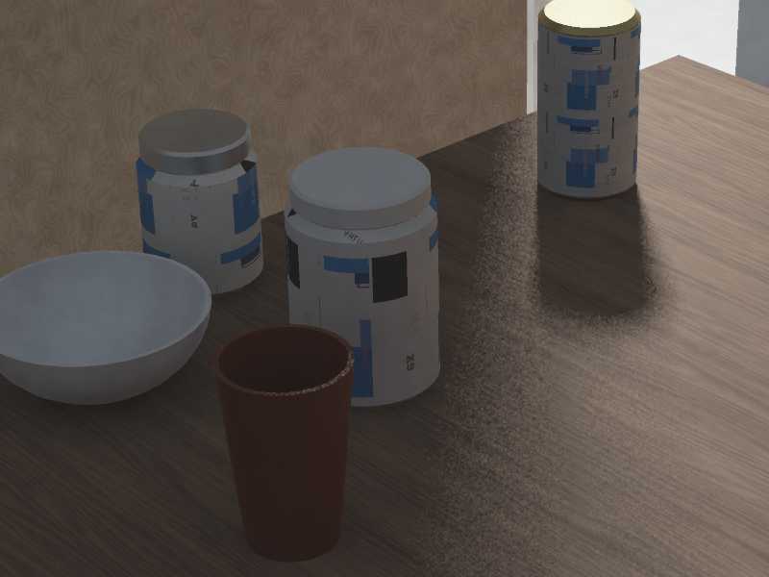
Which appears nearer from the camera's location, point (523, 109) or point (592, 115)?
point (592, 115)

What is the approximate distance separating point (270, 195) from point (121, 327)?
1.307 ft

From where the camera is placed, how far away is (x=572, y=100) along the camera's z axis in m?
1.427

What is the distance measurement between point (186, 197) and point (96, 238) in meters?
0.292

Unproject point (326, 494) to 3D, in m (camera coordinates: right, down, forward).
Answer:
(-0.029, 0.102, 1.102)

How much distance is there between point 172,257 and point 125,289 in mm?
40

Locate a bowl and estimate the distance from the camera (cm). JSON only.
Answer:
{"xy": [99, 324], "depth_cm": 131.6}

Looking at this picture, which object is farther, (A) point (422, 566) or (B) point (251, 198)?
(B) point (251, 198)

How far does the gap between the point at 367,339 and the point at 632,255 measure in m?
0.250

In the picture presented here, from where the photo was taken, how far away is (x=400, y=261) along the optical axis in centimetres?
119.7

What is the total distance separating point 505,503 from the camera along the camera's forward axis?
115.8 centimetres

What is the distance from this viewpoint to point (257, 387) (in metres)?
1.124

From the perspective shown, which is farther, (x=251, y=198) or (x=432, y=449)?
(x=251, y=198)

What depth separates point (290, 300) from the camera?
4.057 feet

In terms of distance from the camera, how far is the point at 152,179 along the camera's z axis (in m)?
1.326

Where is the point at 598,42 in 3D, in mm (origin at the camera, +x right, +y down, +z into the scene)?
(135, -154, 1406)

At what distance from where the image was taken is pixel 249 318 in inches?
52.65

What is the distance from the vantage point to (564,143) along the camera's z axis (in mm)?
1444
